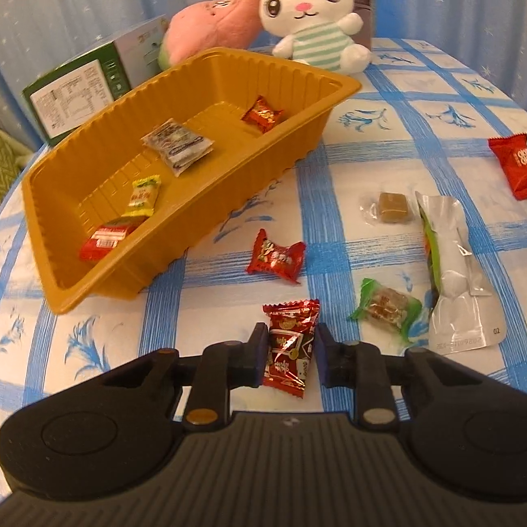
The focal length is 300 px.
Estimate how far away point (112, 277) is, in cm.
16.0
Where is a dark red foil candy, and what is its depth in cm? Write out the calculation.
Position in the image: (291, 323)
Edge pixels: (291, 302), (291, 394)
Apparent size = 394 - 302 = 92 px
Physical size ~ 4.9 cm
Depth = focal length * physical size / apparent size = 300 * 4.9 / 92 = 16.0 cm
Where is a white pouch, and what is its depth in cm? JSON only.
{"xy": [453, 275], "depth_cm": 16.2}
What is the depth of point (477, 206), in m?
0.215
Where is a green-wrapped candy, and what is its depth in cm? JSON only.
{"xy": [386, 311], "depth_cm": 16.2}
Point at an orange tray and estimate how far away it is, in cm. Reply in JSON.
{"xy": [76, 292], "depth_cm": 13.0}
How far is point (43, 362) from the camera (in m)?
0.172
